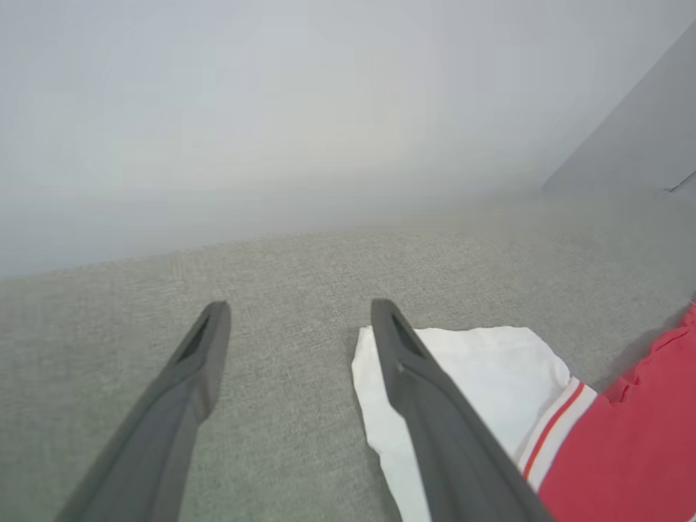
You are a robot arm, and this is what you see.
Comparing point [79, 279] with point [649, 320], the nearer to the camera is point [79, 279].
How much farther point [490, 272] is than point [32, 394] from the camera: 0.17 metres.
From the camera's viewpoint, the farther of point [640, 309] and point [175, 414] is point [640, 309].
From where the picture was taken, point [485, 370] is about 0.27 metres away.
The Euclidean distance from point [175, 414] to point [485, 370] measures 0.25 metres.
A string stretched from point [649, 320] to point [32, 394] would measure 0.50 metres.
